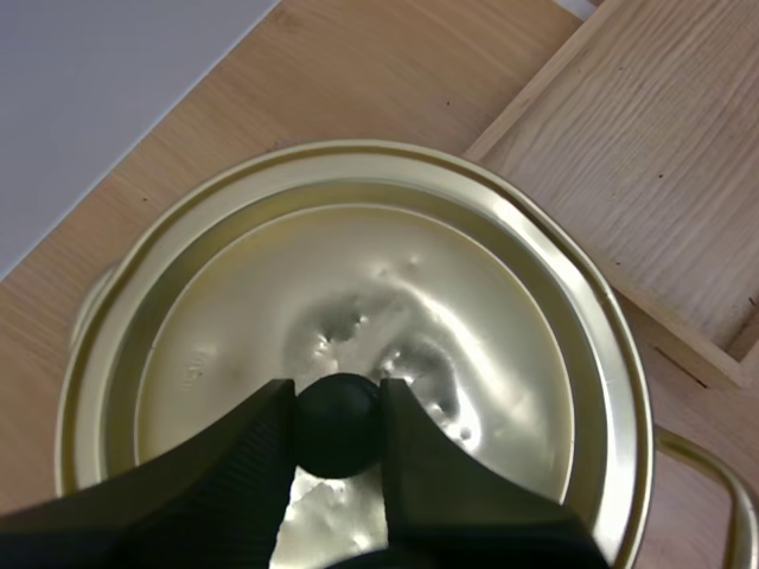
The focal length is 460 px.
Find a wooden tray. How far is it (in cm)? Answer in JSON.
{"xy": [631, 136], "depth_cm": 23.3}
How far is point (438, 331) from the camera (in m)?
0.146
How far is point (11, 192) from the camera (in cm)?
25.1
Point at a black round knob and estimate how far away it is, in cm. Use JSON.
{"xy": [338, 415], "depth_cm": 11.9}
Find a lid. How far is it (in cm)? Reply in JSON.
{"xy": [372, 260], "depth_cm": 14.9}
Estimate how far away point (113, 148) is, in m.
0.251
